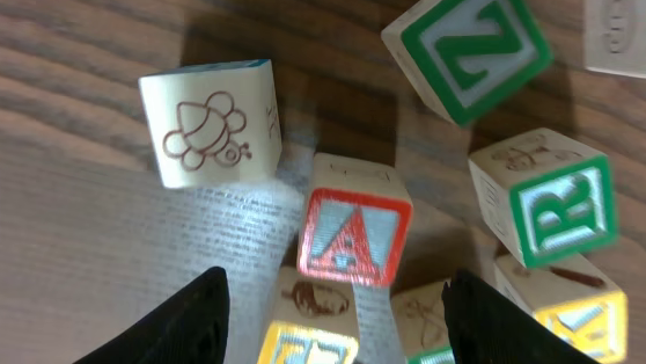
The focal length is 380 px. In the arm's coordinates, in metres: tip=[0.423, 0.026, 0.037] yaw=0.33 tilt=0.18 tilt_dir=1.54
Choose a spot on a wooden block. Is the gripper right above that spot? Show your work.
Wooden block: at (359, 203)
Going straight down, the gripper lands at: (328, 258)
Gap right in the picture ≈ 0.009 m
Gap up in the picture ≈ 0.018 m
Picture right, in the arm's axes = (cos(yaw), sin(yaw)) = (cos(0.33), sin(0.33)) = (0.946, 0.324)
Picture up, in the arm's axes = (-sin(yaw), cos(yaw)) = (-0.324, 0.946)
Move = gap right × picture right + gap up × picture up = 0.009 × (0.946, 0.324) + 0.018 × (-0.324, 0.946) = (0.003, 0.020) m
Goal = tip + move = (0.423, 0.026) + (0.003, 0.020) = (0.426, 0.046) m
Length of the move = √(0.003² + 0.020²) = 0.02022 m
Lined up (within 0.02 m)? 0.02022 ≥ 0.02, so no
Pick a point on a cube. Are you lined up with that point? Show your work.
Cube: at (313, 318)
Going straight down, the gripper lands at: (328, 258)
Gap right in the picture ≈ -0.004 m
Gap up in the picture ≈ -0.025 m
Picture right, in the arm's axes = (cos(yaw), sin(yaw)) = (cos(0.33), sin(0.33)) = (0.946, 0.324)
Picture up, in the arm's axes = (-sin(yaw), cos(yaw)) = (-0.324, 0.946)
Move = gap right × picture right + gap up × picture up = -0.004 × (0.946, 0.324) + (-0.025) × (-0.324, 0.946) = (0.004, -0.025) m
Goal = tip + move = (0.423, 0.026) + (0.004, -0.025) = (0.427, 0.001) m
Length of the move = √(0.004² + (-0.025)²) = 0.025 m
Lined up (within 0.02 m)? 0.025 ≥ 0.02, so no
